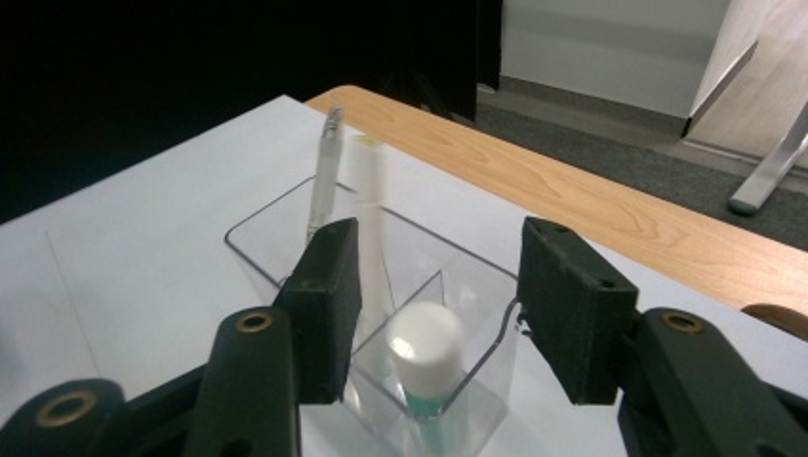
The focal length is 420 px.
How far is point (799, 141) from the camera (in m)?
1.22
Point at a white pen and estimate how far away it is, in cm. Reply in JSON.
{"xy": [332, 128], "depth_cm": 20.9}
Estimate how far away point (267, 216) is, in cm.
20.5
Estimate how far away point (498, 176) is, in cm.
40.1
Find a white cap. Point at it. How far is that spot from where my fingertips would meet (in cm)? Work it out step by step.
Where the fingertips would meet: pixel (436, 252), depth ≈ 11.2 cm
White cap: pixel (425, 328), depth ≈ 14.5 cm
Forward = object depth - fingertip depth = 14.5 - 11.2 = 3.3 cm
Right of the fingertips ≈ -0.1 cm
Down from the fingertips ≈ 2.9 cm
Distance = sqrt(forward^2 + right^2 + down^2) = sqrt(3.3^2 + (-0.1)^2 + 2.9^2) = 4.4 cm
